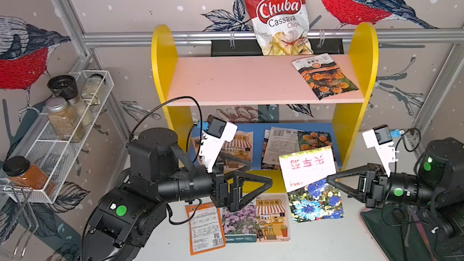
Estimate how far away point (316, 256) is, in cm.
90.8
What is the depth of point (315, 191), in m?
0.606
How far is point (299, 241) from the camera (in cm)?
93.3
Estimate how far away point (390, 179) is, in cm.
54.9
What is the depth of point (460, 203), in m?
0.528
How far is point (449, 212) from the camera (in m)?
0.483
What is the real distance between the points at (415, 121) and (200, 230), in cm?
95.5
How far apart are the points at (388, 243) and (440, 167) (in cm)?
50.2
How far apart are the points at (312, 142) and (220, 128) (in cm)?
55.4
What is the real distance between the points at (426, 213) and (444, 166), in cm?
8.8
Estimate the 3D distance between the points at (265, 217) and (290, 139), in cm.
27.1
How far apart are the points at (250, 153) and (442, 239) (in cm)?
60.8
